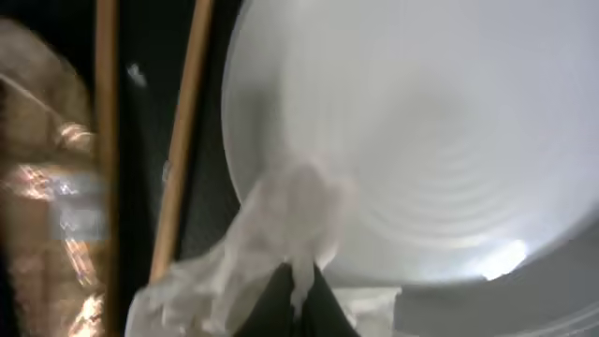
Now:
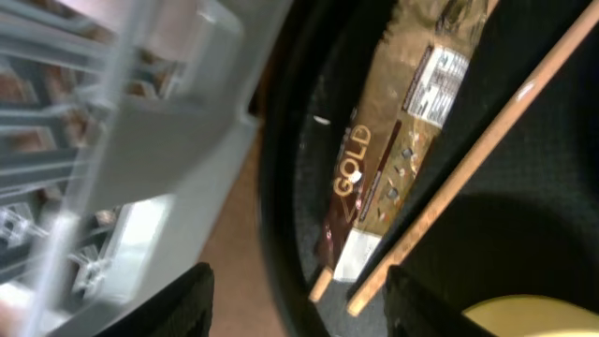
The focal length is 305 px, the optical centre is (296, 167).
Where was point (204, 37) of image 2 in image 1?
out of view
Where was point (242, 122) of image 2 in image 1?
out of view
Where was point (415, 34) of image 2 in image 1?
[23, 171]
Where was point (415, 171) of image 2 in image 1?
[90, 288]
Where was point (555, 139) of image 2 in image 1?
[227, 201]
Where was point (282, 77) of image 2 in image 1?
out of view
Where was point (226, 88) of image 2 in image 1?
out of view
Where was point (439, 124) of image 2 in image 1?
[94, 237]
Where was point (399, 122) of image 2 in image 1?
[48, 252]
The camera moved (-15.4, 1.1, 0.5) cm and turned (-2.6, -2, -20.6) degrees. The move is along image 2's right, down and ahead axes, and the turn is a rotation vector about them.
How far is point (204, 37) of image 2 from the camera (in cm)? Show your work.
Same point in image 1: out of view, so can't triangulate
Depth by eye ≈ 10.1 cm
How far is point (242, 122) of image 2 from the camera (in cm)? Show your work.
Same point in image 1: out of view, so can't triangulate
Depth by eye ≈ 14.7 cm
